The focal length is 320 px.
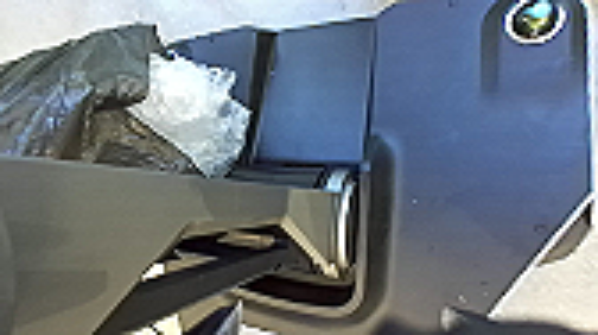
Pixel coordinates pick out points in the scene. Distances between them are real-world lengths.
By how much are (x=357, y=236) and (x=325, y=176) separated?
82 millimetres

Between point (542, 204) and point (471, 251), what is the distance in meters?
0.088

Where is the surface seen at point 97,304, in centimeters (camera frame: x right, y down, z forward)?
(-8.3, 5.7, 13.3)

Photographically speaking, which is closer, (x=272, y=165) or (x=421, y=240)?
(x=421, y=240)

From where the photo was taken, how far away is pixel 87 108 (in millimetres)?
294

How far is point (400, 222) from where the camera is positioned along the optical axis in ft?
1.248

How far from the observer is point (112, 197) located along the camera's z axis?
0.455 ft

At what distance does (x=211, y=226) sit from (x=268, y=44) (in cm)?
39.6

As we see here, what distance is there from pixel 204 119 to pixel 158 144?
0.185 feet

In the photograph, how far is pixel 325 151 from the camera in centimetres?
44.6

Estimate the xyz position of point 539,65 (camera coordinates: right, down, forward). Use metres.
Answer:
(0.266, -0.113, 0.354)

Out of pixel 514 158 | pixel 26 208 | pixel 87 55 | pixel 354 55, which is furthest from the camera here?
pixel 354 55

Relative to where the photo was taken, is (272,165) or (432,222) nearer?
(432,222)

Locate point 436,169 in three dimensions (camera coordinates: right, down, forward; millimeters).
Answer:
(162, 2, 378)

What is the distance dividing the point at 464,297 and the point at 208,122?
1.134ft

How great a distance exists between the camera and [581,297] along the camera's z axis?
0.548 metres

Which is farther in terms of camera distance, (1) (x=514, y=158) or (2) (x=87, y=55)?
(1) (x=514, y=158)

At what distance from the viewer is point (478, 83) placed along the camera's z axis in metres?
0.375

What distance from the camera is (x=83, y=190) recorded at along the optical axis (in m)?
0.128

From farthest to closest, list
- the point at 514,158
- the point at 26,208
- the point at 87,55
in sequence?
the point at 514,158 → the point at 87,55 → the point at 26,208

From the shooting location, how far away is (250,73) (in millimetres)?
507

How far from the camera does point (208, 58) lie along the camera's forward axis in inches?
20.71

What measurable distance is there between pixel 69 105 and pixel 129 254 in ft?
0.689
